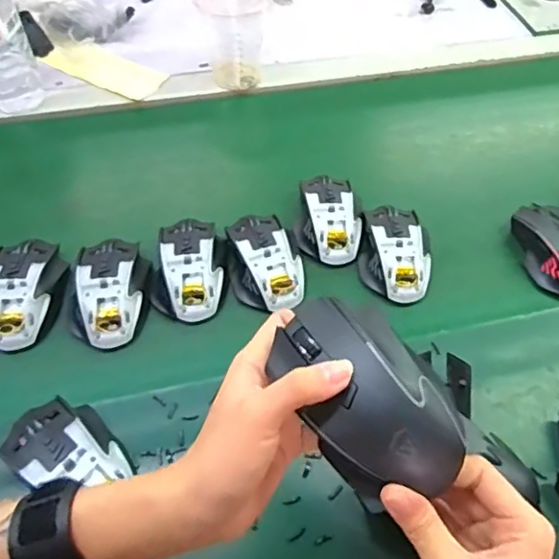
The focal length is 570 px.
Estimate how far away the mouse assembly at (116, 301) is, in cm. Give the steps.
Edges: (111, 239), (111, 350)
Physical span ≈ 11.0 cm
Apparent span = 350 - 239 = 111 px
Distance from the camera = focal length · physical span / apparent span = 570 · 11.0 / 111 = 56.5 cm
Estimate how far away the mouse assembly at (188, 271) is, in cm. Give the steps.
Edges: (188, 219), (188, 324)
Physical span ≈ 10.6 cm
Apparent span = 324 - 219 = 105 px
Distance from the camera = focal length · physical span / apparent span = 570 · 10.6 / 105 = 57.5 cm
